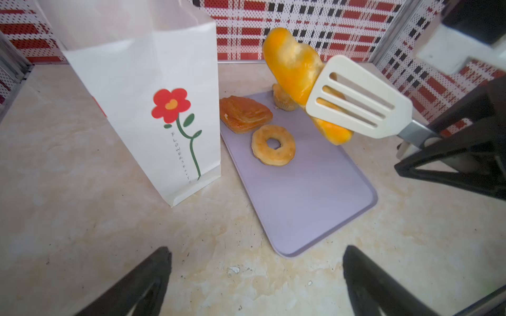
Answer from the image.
Centering the claw on the white paper bag @ 139,48 means moving it 8cm left and 9cm up.
In the left-right direction, the lilac tray @ 308,195 is displaced from the claw by 11cm right.
